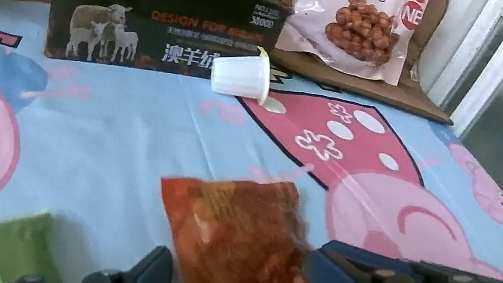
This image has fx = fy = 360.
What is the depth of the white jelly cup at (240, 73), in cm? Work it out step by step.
True size: about 5.0 cm
Edges: (211, 69), (270, 78)
Apparent size = sqrt((270 - 211)^2 + (78 - 69)^2) = 60 px
Depth = focal length * true size / apparent size = 360 * 5.0 / 60 = 30.0 cm
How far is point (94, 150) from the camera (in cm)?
19.4
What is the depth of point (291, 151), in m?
0.272
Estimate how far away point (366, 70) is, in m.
0.469
